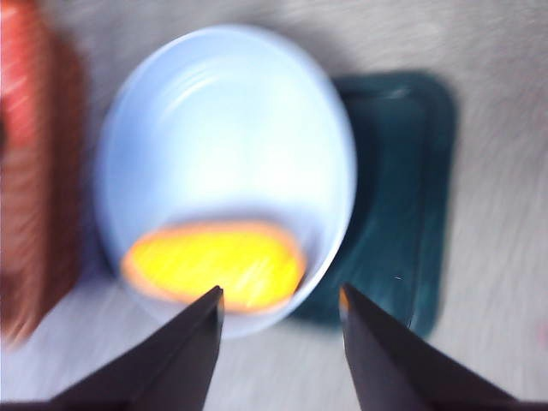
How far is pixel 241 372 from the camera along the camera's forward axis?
0.273m

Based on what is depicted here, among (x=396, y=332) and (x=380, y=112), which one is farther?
(x=380, y=112)

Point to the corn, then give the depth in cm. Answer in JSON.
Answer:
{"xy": [215, 266], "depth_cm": 22.6}

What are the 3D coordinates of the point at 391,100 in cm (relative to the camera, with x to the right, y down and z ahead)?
(6.5, -6.1, 22.6)

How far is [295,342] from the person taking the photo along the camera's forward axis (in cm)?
25.5

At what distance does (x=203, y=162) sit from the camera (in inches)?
11.26

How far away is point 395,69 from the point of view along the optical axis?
22.8 centimetres

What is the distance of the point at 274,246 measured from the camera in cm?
21.8

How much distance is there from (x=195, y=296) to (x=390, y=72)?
0.591 ft

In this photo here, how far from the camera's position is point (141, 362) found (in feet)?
0.253

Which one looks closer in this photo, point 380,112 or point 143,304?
point 380,112

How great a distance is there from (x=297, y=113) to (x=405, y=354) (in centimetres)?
18.8

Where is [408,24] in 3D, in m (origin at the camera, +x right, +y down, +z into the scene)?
(0.074, -0.105, 0.225)

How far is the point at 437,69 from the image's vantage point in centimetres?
21.8

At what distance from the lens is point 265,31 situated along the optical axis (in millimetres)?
269

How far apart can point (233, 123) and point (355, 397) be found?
0.195m

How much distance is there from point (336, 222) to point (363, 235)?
2.5cm
